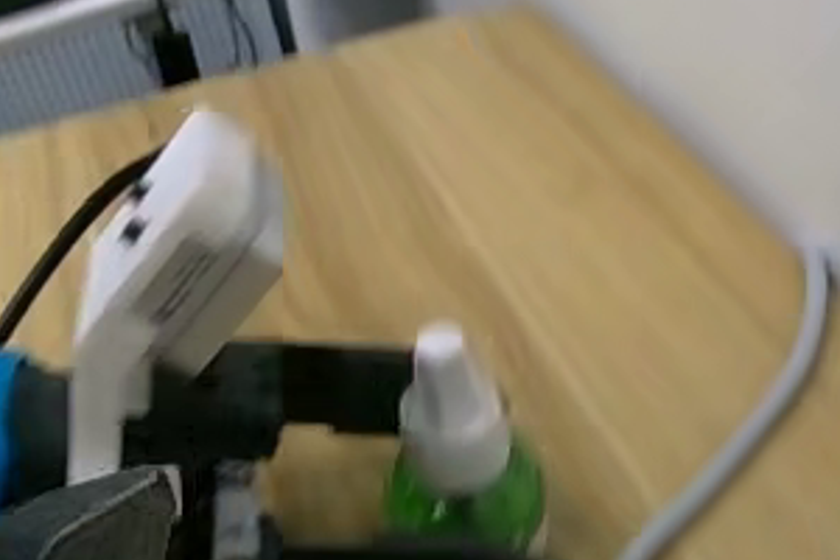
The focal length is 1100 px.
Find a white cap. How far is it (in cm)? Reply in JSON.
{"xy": [452, 415], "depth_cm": 28.2}
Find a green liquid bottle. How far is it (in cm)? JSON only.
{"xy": [466, 477], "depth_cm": 29.1}
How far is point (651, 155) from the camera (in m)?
0.455
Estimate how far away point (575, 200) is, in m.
0.438
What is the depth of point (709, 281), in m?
0.393
